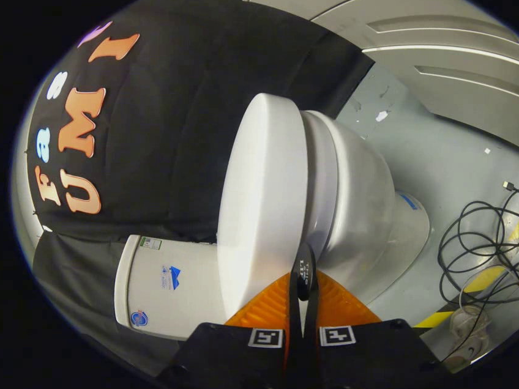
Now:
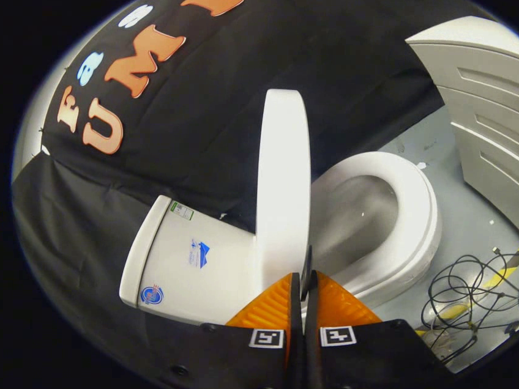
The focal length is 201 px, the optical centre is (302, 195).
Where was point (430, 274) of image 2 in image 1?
[434, 238]
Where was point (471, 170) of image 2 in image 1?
[428, 98]
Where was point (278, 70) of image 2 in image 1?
[197, 82]
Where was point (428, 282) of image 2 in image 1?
[435, 250]
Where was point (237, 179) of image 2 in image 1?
[214, 193]
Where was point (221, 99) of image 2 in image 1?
[160, 127]
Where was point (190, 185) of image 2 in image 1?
[176, 213]
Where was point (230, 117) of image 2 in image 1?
[176, 140]
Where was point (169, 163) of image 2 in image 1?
[149, 200]
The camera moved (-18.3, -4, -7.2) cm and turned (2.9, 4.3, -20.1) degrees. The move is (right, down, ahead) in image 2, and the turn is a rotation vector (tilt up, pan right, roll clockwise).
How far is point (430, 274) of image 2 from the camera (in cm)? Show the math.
Same point in image 1: (434, 238)
Lens distortion: too large to triangulate
Depth ≈ 52.8 cm
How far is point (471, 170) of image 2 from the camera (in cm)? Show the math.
Same point in image 1: (428, 98)
Lens distortion: too large to triangulate
Depth ≈ 43.3 cm
